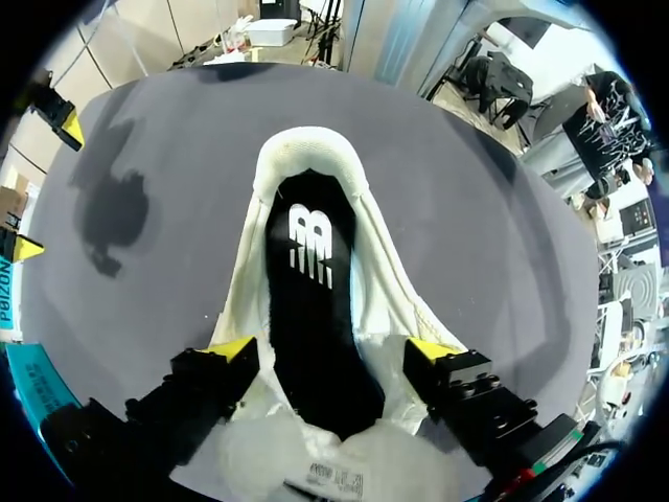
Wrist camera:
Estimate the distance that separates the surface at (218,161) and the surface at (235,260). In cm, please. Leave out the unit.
11.3
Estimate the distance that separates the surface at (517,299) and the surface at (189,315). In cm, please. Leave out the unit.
37.9
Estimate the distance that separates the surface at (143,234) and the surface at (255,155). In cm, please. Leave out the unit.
15.3
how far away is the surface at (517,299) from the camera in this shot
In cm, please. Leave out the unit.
21.1
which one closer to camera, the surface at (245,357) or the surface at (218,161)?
surface at (245,357)
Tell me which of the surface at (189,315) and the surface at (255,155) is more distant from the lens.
surface at (255,155)
